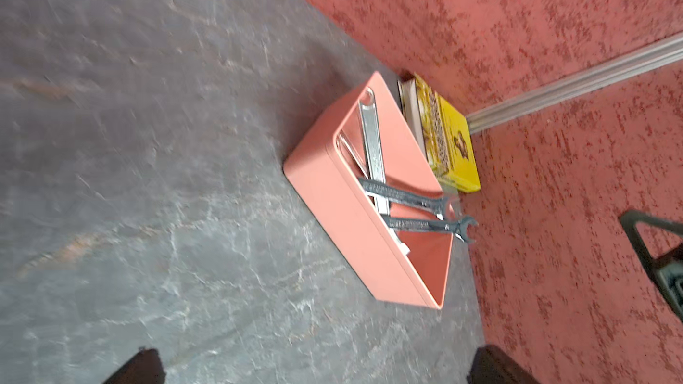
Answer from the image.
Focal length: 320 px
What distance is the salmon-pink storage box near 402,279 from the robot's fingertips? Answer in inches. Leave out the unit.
11.6
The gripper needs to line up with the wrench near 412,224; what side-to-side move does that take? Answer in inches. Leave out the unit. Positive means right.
+4.9
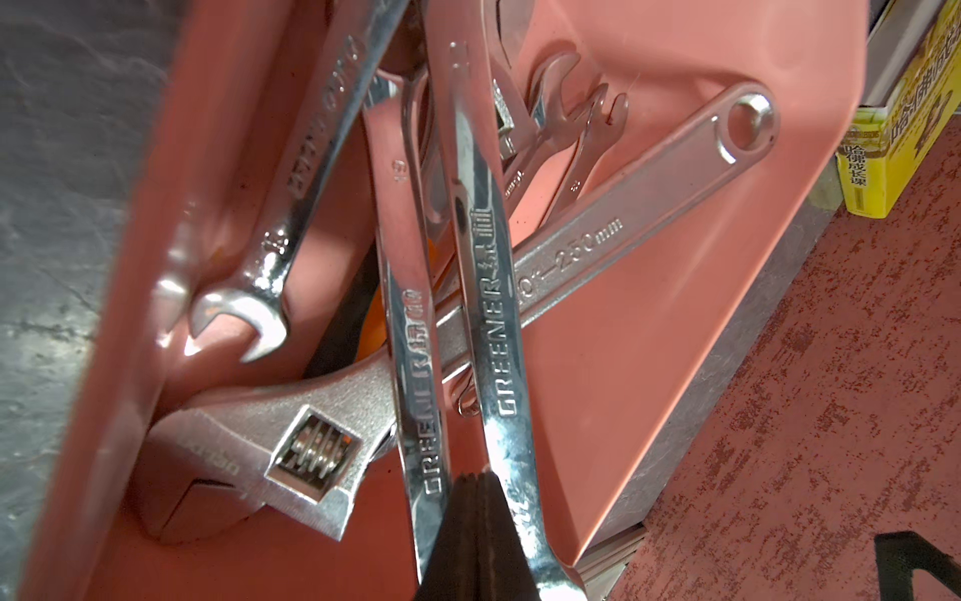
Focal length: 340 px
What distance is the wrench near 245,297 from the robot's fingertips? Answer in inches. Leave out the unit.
3.5
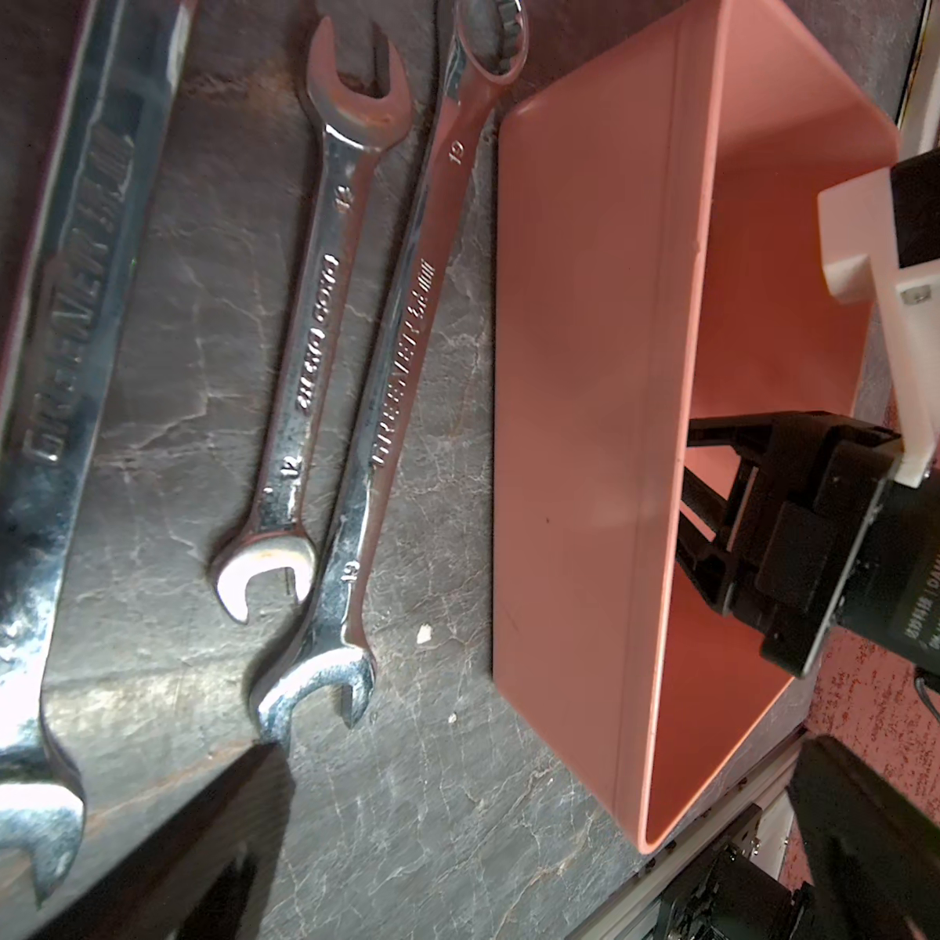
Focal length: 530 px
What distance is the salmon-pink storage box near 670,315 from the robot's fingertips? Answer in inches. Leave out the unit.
3.8
